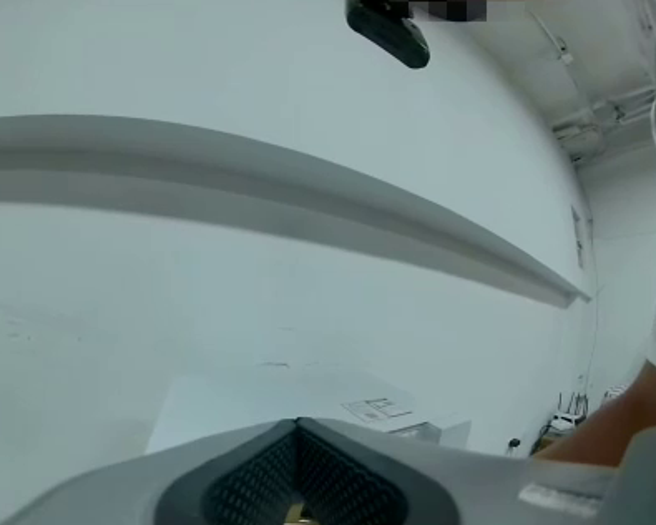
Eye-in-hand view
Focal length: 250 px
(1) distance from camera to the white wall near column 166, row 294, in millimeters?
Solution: Looks like 502 millimeters.
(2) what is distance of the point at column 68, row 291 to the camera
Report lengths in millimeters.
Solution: Estimated at 388 millimeters.
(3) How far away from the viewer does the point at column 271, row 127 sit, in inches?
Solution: Looks like 20.8 inches.
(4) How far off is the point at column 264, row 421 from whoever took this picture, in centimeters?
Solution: 27.5 centimeters from the camera.
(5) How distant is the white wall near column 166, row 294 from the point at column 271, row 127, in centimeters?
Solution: Roughly 45.3 centimeters.
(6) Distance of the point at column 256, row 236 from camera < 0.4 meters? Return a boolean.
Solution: false
